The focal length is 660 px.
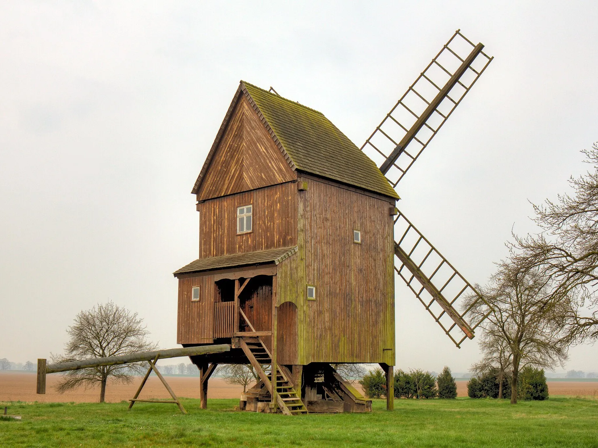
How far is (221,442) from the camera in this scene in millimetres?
16033

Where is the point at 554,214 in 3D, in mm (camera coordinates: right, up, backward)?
(7924, 286, -20275)

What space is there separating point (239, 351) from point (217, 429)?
798cm

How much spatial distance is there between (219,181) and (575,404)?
24.5m

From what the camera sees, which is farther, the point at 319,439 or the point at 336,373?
the point at 336,373

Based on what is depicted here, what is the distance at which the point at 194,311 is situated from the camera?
1058 inches

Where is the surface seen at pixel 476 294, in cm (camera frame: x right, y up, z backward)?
(746, -294, -2745)

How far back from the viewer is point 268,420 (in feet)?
68.2

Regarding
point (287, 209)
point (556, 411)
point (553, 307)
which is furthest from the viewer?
point (556, 411)

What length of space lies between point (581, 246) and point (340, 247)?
9.69 metres

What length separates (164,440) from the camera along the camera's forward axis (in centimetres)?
1606

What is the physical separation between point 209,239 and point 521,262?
13.8 metres

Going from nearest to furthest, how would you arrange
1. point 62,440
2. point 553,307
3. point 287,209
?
point 62,440
point 553,307
point 287,209

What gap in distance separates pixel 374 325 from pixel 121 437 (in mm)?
13938

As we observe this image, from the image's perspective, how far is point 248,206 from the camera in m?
27.1

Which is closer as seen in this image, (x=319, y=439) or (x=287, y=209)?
(x=319, y=439)

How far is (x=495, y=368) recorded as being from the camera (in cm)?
3946

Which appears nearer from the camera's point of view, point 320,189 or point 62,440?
point 62,440

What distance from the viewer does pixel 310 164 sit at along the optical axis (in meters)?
26.0

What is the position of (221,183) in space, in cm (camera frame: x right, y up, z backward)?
(-338, 176, -2848)

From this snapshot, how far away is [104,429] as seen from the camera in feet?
56.3

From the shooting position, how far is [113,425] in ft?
59.3

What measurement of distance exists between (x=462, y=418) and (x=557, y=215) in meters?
8.84
